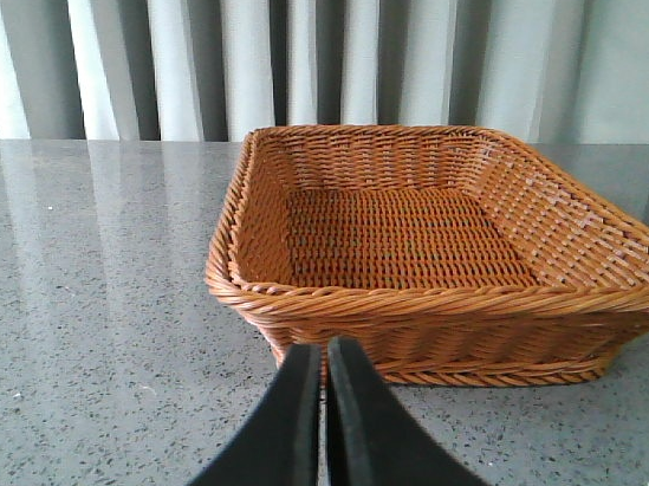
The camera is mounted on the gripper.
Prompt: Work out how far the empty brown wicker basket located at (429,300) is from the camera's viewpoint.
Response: 25.9 cm

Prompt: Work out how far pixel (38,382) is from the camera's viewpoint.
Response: 31.2 cm

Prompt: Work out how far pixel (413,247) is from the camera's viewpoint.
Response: 44.1 cm

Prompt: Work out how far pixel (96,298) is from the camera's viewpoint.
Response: 39.0 cm

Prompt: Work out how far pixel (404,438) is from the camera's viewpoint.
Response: 7.7 cm

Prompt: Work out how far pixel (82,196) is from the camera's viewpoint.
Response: 56.2 cm

